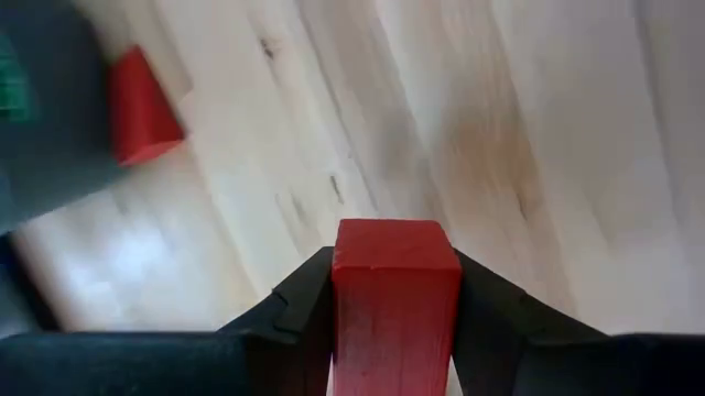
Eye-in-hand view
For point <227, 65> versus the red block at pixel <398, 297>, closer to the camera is the red block at pixel <398, 297>.
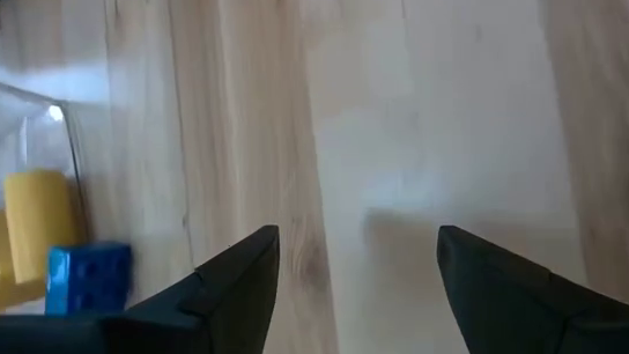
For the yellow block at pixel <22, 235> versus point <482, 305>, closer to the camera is point <482, 305>.
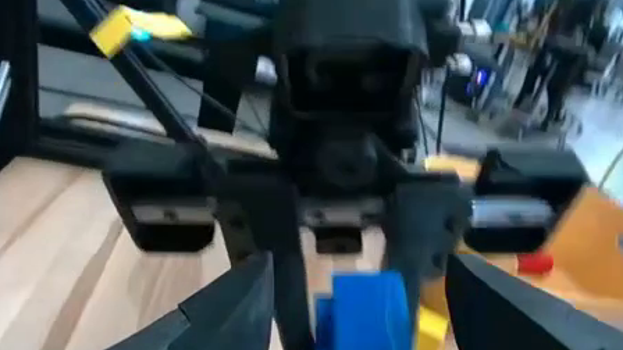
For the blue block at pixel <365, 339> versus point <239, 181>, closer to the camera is the blue block at pixel <365, 339>.
